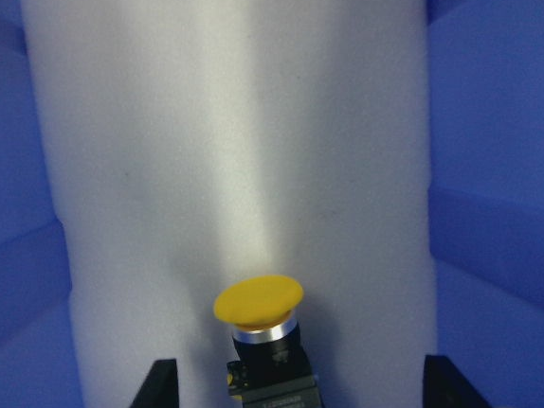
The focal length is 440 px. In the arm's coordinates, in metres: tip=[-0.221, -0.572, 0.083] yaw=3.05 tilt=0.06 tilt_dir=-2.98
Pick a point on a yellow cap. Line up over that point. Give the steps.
Yellow cap: pixel (257, 303)
Where the gripper would land: (291, 347)
Gap right in the picture ≈ -0.014 m
Gap up in the picture ≈ 0.019 m
Picture right, in the arm's axes = (cos(yaw), sin(yaw)) = (cos(3.05), sin(3.05)) = (-0.996, 0.091)
Picture up, in the arm's axes = (-sin(yaw), cos(yaw)) = (-0.091, -0.996)
Move = gap right × picture right + gap up × picture up = -0.014 × (-0.996, 0.091) + 0.019 × (-0.091, -0.996) = (0.012, -0.020) m
Target = tip + move = (-0.221, -0.572) + (0.012, -0.020) = (-0.209, -0.592) m
Distance to move = √(0.012² + (-0.020)²) = 0.023 m
Lined up before the move (within 0.02 m)? 0.023 ≥ 0.02, so no
